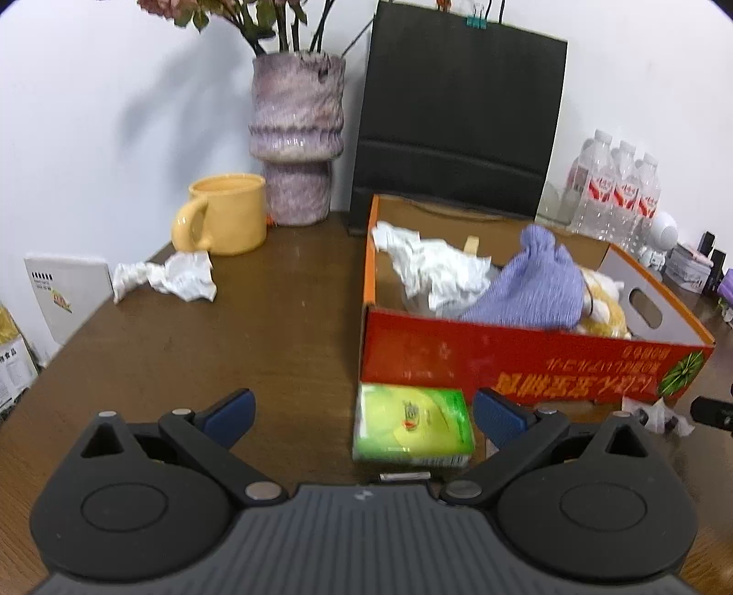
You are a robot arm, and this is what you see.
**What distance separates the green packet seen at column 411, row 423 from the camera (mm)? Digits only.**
183

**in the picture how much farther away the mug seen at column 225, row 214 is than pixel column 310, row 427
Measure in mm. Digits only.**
150

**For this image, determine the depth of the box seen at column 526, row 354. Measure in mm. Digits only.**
190

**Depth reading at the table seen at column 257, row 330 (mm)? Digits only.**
271

